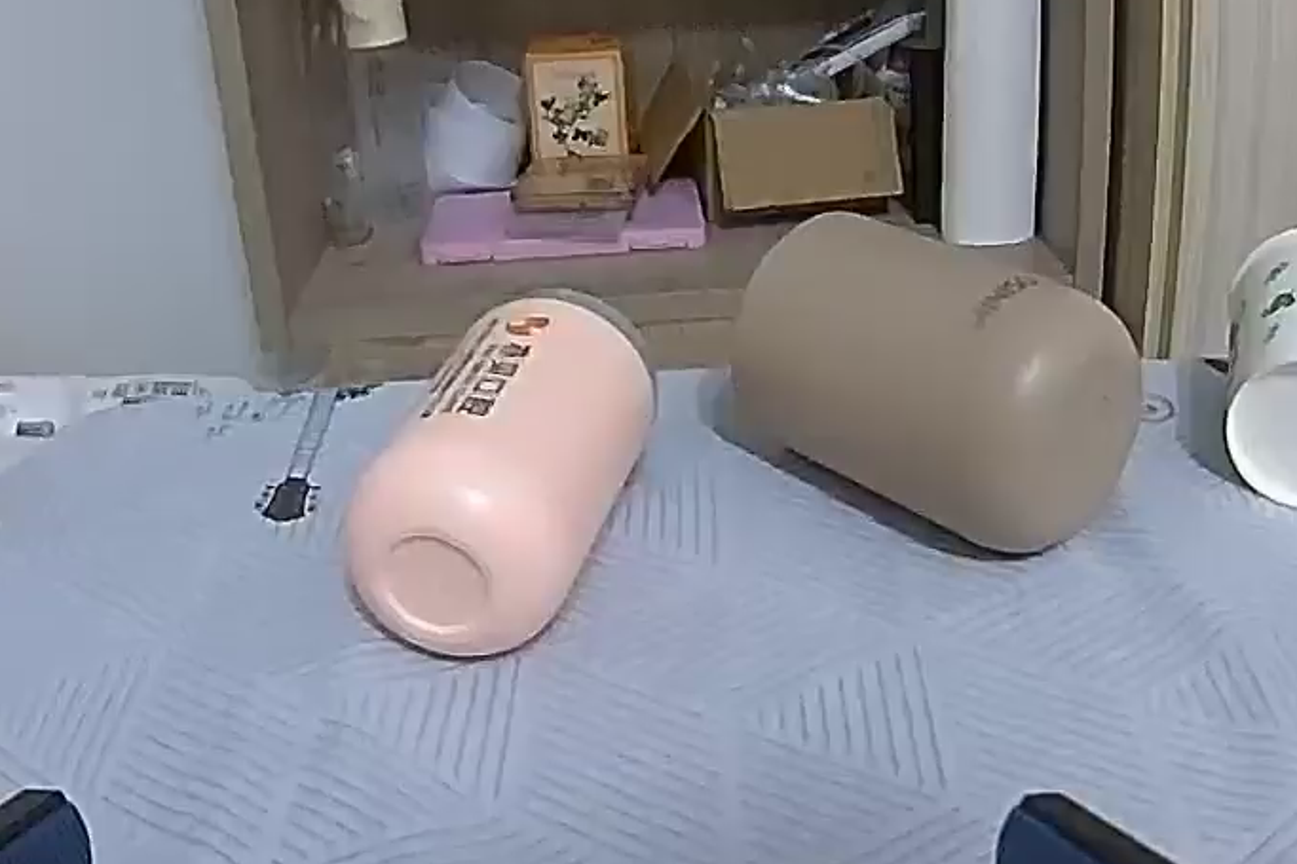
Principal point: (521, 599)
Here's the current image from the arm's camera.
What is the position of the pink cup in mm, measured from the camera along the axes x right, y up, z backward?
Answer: (-12, -10, -335)
